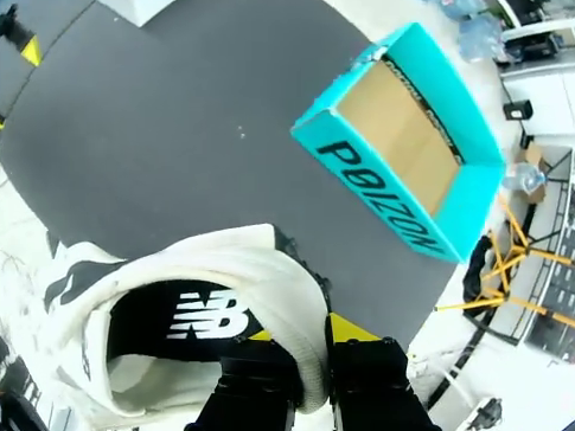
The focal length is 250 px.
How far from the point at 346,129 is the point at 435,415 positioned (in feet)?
10.67

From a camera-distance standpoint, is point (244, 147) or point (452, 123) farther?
point (452, 123)

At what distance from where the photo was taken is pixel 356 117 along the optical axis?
455 millimetres

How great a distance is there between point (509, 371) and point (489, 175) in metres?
2.63

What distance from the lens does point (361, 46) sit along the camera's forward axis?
1.442ft

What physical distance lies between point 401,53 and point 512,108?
2544 millimetres

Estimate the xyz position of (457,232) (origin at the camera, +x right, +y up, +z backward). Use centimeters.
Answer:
(36.9, -3.5, -46.0)

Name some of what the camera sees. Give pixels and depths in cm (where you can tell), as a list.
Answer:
- teal shoebox [409, 148]: 50.2 cm
- heel collar [278, 291]

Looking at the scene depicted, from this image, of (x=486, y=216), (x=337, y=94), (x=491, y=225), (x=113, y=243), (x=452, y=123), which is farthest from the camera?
(x=491, y=225)

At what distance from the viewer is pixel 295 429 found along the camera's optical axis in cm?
146.4

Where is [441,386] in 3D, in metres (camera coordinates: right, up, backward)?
(1.731, -2.000, -1.995)

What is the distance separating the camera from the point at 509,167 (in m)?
1.73

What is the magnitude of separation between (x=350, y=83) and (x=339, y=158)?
0.414 feet

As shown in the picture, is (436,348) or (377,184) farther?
(436,348)

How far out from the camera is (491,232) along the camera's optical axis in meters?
1.84

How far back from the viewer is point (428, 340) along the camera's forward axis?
5.880 ft

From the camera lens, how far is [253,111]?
40.5cm

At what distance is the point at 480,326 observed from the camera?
74.15 inches
